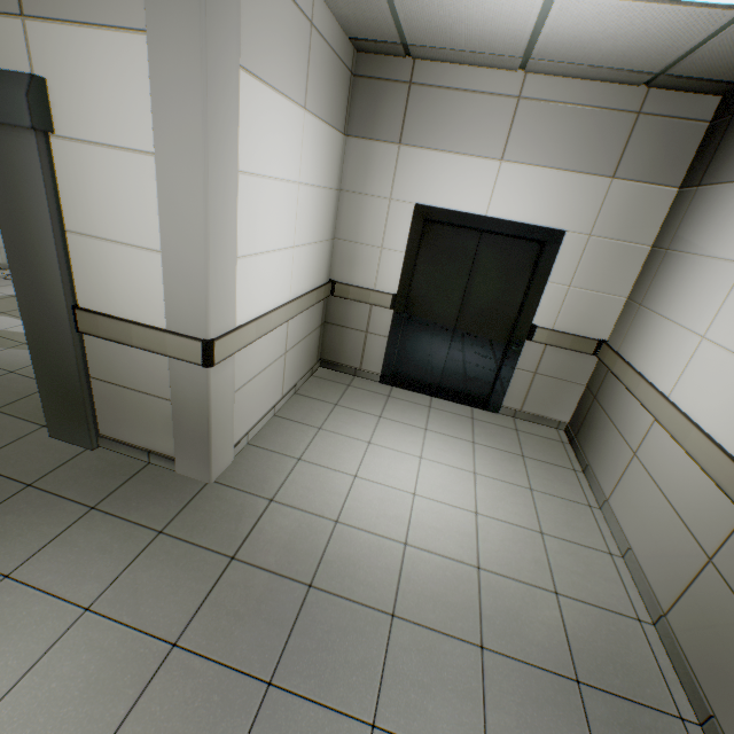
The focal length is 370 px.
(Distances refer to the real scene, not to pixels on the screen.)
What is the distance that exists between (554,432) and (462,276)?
6.86ft

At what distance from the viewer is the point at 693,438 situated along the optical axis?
2.30m

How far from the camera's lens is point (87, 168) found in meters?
2.03

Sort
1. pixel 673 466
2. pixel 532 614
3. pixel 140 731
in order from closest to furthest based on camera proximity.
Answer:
pixel 140 731, pixel 532 614, pixel 673 466

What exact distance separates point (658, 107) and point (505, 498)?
3545 millimetres

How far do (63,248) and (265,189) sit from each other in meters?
1.28

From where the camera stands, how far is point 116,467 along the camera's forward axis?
2.71 m

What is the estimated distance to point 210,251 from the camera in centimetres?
205

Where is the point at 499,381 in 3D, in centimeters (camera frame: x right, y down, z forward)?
(154, 17, 428)

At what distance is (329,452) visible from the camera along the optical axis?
10.7 feet

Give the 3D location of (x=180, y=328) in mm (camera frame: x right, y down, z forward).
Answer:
(-1147, -236, 2258)

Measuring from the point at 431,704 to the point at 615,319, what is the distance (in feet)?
12.1

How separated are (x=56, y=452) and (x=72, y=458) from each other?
147mm

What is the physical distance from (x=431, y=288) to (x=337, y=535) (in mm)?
2820

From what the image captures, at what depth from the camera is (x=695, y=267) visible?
109 inches

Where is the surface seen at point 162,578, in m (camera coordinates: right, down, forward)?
(-1.14, 1.18, 2.05)

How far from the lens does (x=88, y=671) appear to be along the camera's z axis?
1635 millimetres

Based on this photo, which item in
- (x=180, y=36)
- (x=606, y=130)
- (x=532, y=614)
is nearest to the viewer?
(x=180, y=36)

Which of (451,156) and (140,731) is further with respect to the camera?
(451,156)

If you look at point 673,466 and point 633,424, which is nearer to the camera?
point 673,466

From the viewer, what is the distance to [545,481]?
11.2 ft

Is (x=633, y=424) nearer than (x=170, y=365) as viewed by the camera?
No

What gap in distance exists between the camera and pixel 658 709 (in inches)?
73.7
